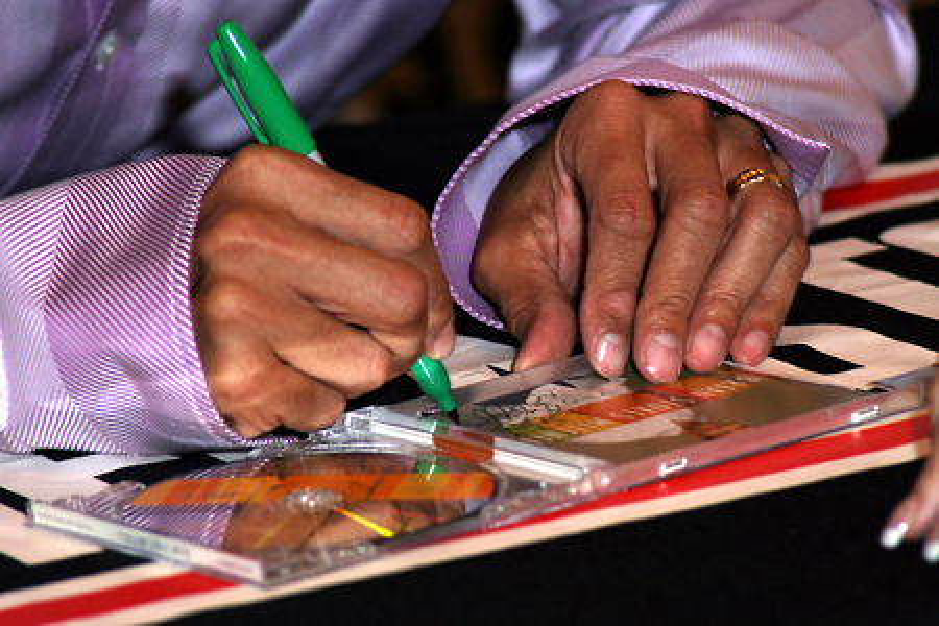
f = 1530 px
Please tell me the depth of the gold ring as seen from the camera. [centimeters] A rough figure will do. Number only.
54
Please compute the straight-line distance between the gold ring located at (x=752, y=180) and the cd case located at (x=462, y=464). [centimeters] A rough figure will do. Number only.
18
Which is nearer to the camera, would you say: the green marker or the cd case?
cd case
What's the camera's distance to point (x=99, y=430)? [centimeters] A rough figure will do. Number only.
45
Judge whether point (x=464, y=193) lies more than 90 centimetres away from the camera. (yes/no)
no
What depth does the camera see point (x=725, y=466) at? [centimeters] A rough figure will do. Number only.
41
